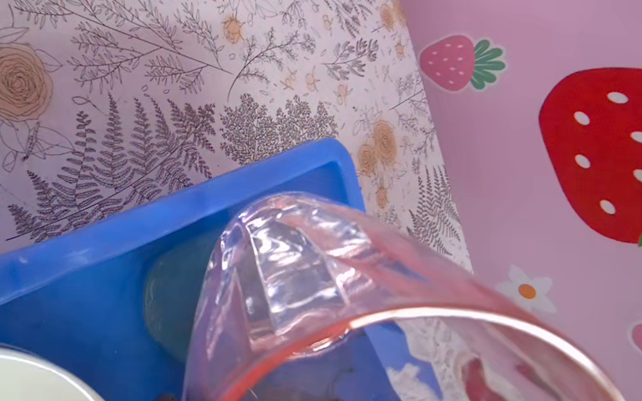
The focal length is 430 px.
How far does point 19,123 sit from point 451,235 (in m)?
0.494

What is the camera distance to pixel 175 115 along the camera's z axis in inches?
10.75

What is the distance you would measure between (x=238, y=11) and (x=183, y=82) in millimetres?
86

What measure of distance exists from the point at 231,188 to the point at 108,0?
0.520 feet

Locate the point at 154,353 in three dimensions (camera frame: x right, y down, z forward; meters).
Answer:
(-0.096, 0.084, 0.240)

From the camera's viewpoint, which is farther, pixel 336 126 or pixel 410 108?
pixel 410 108

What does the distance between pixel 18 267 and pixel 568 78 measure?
582mm

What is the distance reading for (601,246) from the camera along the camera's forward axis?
0.597 m

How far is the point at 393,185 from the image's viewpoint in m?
0.487

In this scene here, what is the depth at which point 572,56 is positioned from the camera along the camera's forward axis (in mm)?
552

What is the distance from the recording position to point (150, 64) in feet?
0.852

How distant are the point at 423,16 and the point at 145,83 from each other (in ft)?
1.493

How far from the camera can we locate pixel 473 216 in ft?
2.166

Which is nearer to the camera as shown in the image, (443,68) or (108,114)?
(108,114)

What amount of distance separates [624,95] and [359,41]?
0.878ft

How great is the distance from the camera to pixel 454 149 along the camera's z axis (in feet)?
2.117

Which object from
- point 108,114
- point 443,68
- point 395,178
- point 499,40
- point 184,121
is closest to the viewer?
point 108,114

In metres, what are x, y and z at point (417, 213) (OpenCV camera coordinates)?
(0.094, 0.012, 0.520)

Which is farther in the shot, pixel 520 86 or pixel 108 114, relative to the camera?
pixel 520 86

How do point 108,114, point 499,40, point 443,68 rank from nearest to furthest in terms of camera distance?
point 108,114, point 499,40, point 443,68

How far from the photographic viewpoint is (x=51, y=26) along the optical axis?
0.681 feet

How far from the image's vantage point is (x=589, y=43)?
0.542 m

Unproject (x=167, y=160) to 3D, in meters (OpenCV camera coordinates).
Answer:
(-0.099, -0.023, 0.264)
